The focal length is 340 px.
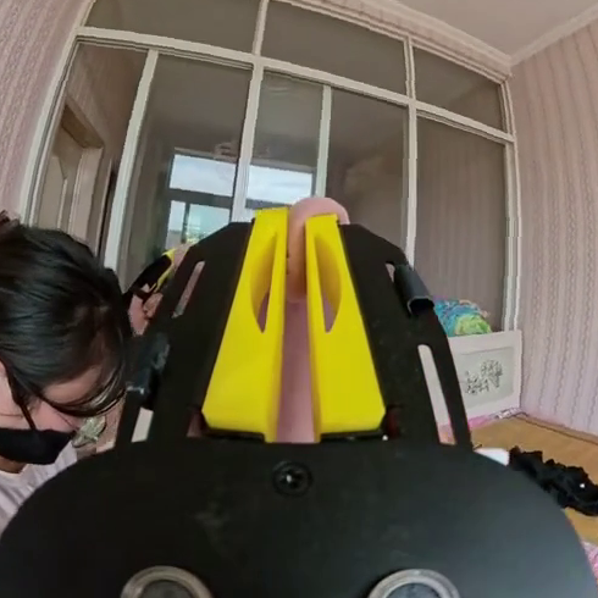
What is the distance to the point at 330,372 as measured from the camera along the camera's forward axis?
0.238ft

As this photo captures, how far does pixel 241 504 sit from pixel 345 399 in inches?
1.14

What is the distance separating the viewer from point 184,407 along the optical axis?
0.219 feet

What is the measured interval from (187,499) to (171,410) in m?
0.021

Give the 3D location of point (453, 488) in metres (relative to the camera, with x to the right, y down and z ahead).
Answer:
(0.025, 0.033, 0.051)

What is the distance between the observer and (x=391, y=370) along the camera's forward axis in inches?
2.87

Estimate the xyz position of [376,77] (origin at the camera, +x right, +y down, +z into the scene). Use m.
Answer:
(0.497, -1.321, 1.755)

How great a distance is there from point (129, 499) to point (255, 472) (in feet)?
0.069

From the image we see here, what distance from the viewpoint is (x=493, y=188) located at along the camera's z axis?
2140 mm

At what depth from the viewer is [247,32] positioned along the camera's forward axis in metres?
1.475

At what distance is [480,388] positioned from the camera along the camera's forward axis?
6.272 feet

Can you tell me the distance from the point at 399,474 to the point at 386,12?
7.904 ft

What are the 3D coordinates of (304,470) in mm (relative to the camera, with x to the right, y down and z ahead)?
(1, 29, 55)

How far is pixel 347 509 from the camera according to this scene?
0.164 ft

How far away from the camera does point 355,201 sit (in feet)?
6.537

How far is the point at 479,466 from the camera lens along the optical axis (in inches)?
2.09
